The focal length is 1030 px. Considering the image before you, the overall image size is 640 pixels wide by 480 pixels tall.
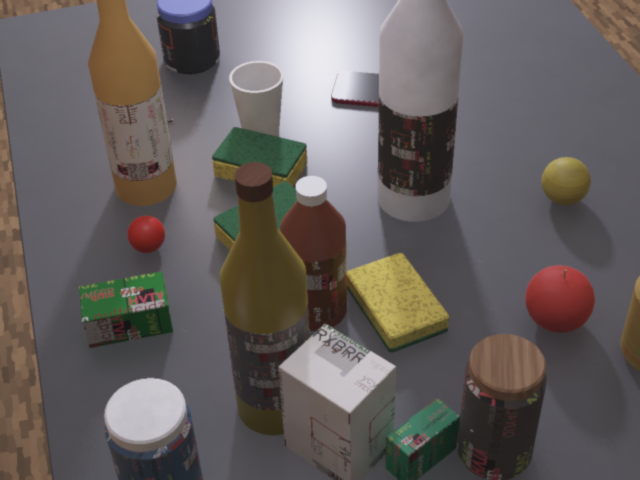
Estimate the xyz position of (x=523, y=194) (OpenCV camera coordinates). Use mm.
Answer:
(246, -55, 1251)

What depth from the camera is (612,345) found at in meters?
1.08

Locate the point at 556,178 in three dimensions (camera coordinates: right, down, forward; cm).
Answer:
(27.4, -7.1, 120.0)

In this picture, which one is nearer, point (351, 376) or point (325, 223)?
point (351, 376)

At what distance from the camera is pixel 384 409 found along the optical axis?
3.065 feet

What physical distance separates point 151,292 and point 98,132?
0.35 meters

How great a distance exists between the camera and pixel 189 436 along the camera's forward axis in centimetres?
88.4

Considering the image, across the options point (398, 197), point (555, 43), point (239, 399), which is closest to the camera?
point (239, 399)

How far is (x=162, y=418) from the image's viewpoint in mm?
865

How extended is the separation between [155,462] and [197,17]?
0.72m

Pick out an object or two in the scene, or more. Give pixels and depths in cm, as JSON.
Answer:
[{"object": "bottle", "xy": [261, 302], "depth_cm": 87.8}, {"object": "box", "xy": [422, 441], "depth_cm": 93.6}]

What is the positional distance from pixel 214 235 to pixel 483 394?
442mm

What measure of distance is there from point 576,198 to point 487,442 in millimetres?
395

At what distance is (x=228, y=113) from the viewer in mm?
1384

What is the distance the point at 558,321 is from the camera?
105.5 cm

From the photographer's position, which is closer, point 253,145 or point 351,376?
point 351,376

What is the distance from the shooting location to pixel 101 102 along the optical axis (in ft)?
3.81

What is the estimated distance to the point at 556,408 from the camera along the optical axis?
102.2 centimetres
